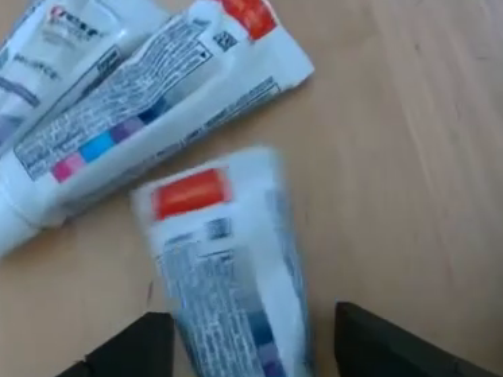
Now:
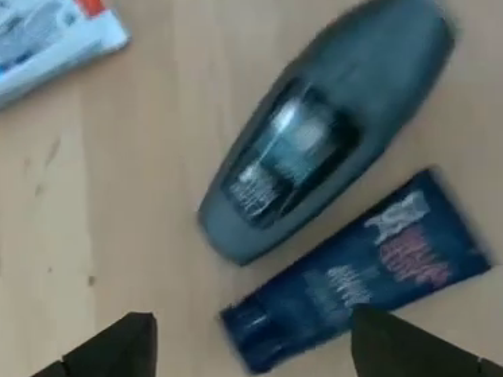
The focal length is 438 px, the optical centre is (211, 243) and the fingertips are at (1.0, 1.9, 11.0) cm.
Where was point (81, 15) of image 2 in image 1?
[243, 34]
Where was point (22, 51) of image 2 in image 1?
[147, 102]
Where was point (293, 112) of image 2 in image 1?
out of view
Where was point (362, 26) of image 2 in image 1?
out of view
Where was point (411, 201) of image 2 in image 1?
out of view
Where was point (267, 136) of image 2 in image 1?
out of view
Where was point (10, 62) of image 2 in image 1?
[127, 122]
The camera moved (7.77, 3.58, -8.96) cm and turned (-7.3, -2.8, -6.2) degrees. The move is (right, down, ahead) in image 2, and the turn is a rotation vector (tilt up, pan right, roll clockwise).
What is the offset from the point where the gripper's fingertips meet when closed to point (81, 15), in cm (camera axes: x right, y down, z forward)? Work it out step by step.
In image 1: (243, 34)
Lens distortion: small
Without the rotation = (243, 34) rotated by (7.3, 2.8, 6.2) degrees = (295, -34)
Disparity in x = 295 - 81 = 214 px
Pixels from centre = 295 - 211 = 84 px
Depth = (focal length * move right - pixels from centre * move ahead) / disparity = (438 * 7.77 - 84 * (-8.96)) / 214 = (3403.26 - (-752.64)) / 214 = 4155.9 / 214 = 19.4 cm
Right of the camera = (x - centre x) * depth / focal length = (81 - 211) * 19.4 / 438 = -5.8 cm
Down from the camera = (y - centre y) * depth / focal length = (15 - 243) * 19.4 / 438 = -10.1 cm
Offset = (right, down, depth) - fingertips = (-5.8, -10.1, 19.4) - (1.0, 1.9, 11.0) = (-6.8, -12.0, 8.4) cm
Would closing now pinch that exact spot? no
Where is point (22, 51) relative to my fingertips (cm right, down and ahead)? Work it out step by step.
In image 1: (147, 102)
Lens distortion: small
Without the rotation = (147, 102) rotated by (7.3, 2.8, 6.2) degrees = (185, 33)
Disparity in x = 185 - 22 = 163 px
Pixels from centre = 185 - 211 = -26 px
Depth = (focal length * move right - pixels from centre * move ahead) / disparity = (438 * 7.77 - (-26) * (-8.96)) / 163 = (3403.26 - 232.96) / 163 = 3170.3 / 163 = 19.4 cm
Right of the camera: about -8.5 cm
Down from the camera: about -8.6 cm
Offset = (right, down, depth) - fingertips = (-8.5, -8.6, 19.4) - (1.0, 1.9, 11.0) = (-9.5, -10.5, 8.4) cm
Would closing now pinch that exact spot? no
